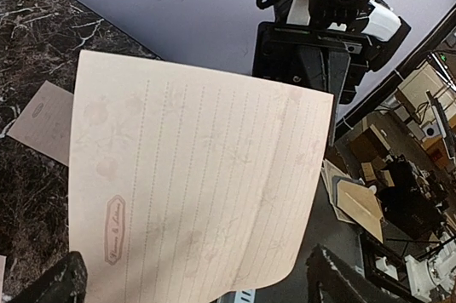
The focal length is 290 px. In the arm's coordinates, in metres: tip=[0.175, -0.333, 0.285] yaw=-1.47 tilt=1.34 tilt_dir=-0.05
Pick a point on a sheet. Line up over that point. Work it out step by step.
Sheet: pixel (195, 162)
Where the gripper would land: (140, 295)
Error right in the image ≈ -0.004 m
Error up in the image ≈ 0.045 m
Image right, in the arm's axes = (cos(yaw), sin(yaw)) = (cos(-1.47), sin(-1.47)) = (0.101, -0.995)
Image up, in the arm's axes = (-sin(yaw), cos(yaw)) = (0.995, 0.101)
Move = error right × image right + error up × image up = -0.004 × (0.101, -0.995) + 0.045 × (0.995, 0.101) = (0.044, 0.009) m
Goal = tip + move = (0.175, -0.333) + (0.044, 0.009) = (0.219, -0.324) m
Length of the move = √(0.044² + 0.009²) = 0.045 m
Lined up to begin with (within 0.02 m)? 0.045 ≥ 0.02, so no
